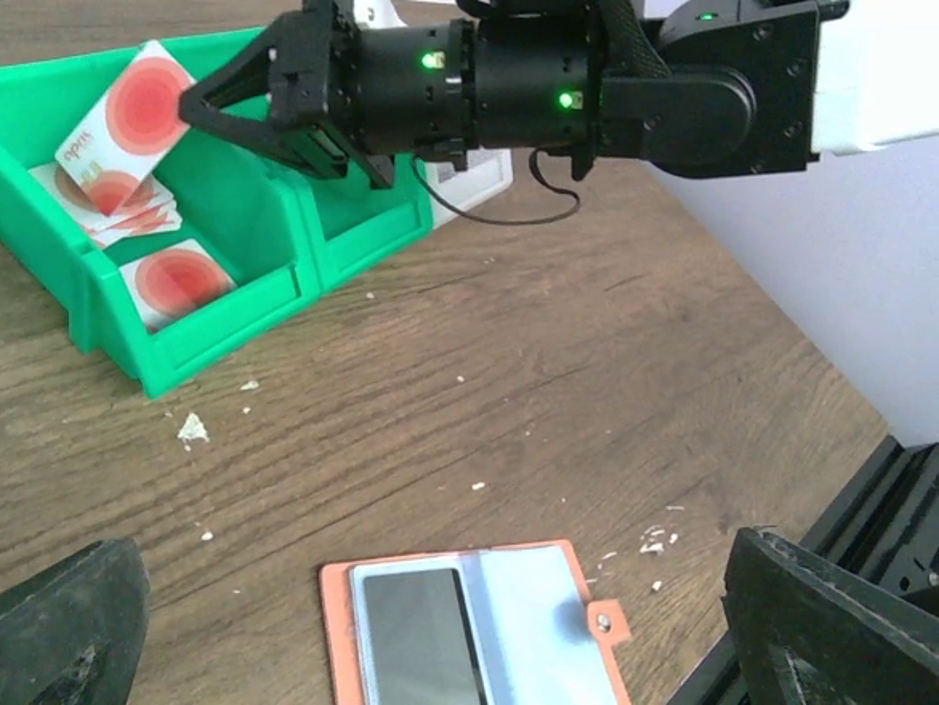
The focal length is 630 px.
Measured horizontally, which side edge of the photo is a shorter distance from the glossy green plastic bin located at (289, 234): left or right?
Answer:
left
To centre the red round blot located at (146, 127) in view, should the wrist camera pan right or left?
Answer:
left
From the camera's view, which side of the gripper, left or right, is the same side the red round blot is on?
Answer:
left
